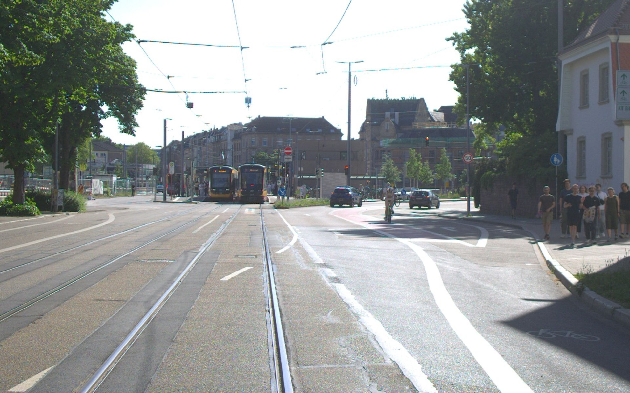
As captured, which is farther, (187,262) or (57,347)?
(187,262)

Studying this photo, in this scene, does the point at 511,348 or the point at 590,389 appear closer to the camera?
the point at 590,389

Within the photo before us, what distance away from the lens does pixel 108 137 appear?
69.0 meters

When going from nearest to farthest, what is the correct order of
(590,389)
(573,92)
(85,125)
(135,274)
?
(590,389), (135,274), (573,92), (85,125)

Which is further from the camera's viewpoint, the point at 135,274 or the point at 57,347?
the point at 135,274

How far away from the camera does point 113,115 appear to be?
64.0 meters

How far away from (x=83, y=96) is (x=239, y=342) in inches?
1813

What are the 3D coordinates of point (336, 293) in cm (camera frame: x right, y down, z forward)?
(33, 143, 1596)

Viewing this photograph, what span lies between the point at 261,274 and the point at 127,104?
171 feet

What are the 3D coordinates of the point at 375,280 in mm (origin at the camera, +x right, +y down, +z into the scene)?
(1044, 1457, 18758)

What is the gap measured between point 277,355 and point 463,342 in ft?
6.74

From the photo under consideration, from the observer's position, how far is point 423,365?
9.53 m

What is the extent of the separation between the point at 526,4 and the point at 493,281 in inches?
1914

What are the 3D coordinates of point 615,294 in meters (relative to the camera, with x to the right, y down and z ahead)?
(4.38, 1.47, 16.26)

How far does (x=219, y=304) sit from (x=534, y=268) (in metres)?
11.5

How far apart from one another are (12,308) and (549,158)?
4896 centimetres

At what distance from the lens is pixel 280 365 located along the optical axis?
9600mm

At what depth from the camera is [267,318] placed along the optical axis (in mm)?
12974

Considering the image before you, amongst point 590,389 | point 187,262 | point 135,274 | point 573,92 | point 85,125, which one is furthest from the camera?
point 85,125

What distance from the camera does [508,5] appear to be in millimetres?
68658

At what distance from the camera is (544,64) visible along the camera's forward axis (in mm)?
65353

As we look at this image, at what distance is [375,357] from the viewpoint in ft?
32.3

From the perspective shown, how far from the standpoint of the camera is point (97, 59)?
5116 centimetres
